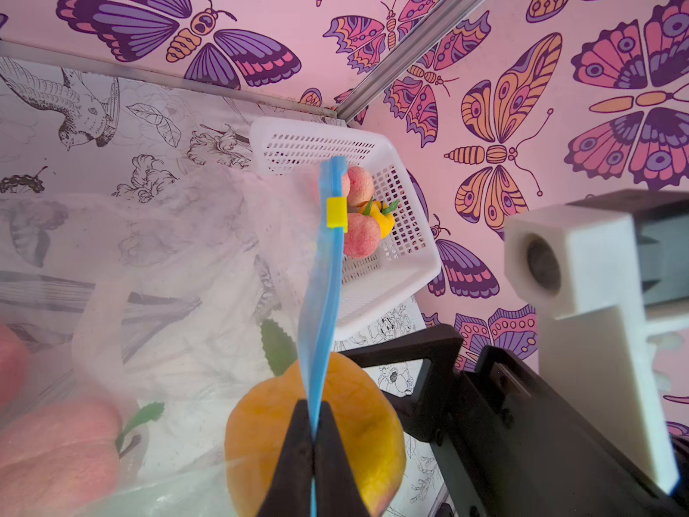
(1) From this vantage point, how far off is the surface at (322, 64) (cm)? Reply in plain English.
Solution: Relative to the camera, the surface at (322, 64) sits at a depth of 53.5cm.
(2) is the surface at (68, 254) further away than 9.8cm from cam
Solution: Yes.
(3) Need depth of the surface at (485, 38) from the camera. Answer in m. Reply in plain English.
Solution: The camera sees the surface at (485, 38) at a depth of 0.535m.
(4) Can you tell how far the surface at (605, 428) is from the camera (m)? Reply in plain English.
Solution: Seen from the camera, the surface at (605, 428) lies at a depth of 0.108m.
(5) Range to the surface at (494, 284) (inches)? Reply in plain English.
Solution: From where the picture was taken, the surface at (494, 284) is about 24.3in away.
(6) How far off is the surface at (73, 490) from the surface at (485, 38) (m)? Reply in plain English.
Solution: The distance of the surface at (485, 38) from the surface at (73, 490) is about 0.749m.
